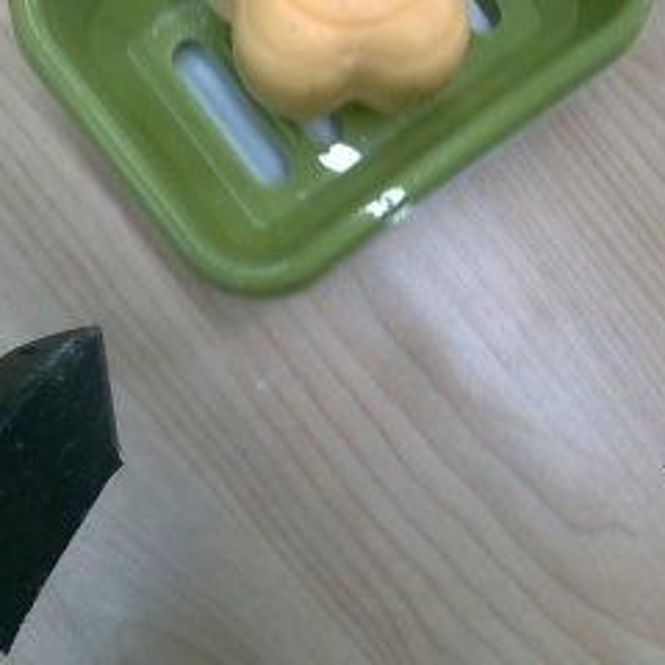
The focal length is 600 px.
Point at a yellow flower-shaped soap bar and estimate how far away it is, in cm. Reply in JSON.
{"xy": [328, 54], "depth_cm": 11.8}
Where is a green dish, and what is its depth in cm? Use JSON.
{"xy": [259, 234], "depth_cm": 15.1}
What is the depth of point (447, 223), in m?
0.17
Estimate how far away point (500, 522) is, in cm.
17.5
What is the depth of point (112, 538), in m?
0.17
